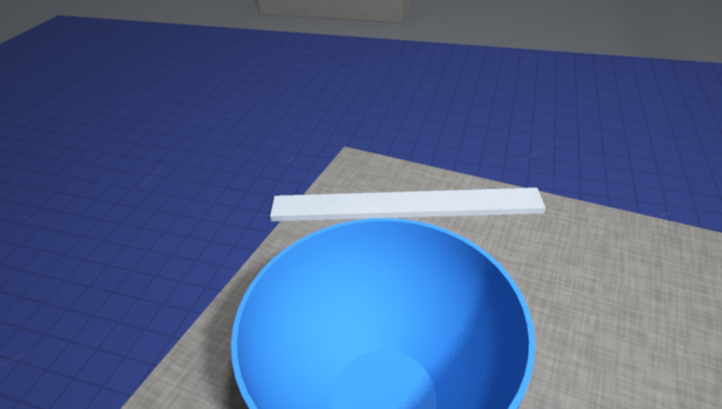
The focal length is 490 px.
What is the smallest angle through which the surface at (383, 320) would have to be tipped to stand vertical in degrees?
about 40°
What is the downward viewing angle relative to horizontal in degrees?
about 41°
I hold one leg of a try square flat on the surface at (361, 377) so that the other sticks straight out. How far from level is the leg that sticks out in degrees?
about 90°
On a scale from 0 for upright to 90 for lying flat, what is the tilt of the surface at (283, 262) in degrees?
about 4°
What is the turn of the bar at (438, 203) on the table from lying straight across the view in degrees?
about 1°
